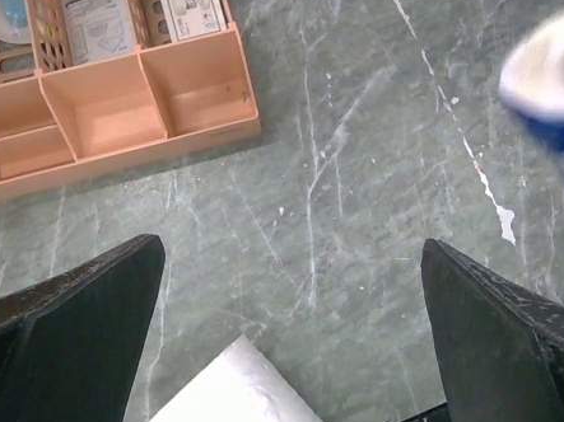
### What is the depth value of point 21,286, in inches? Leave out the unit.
18.1

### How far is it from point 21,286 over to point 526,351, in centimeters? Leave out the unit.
47.2

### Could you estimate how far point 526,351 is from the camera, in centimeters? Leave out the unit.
7.8

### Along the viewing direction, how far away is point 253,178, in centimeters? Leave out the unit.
47.5

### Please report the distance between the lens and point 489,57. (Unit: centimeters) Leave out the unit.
49.4

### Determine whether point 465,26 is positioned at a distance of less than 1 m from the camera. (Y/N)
Y.

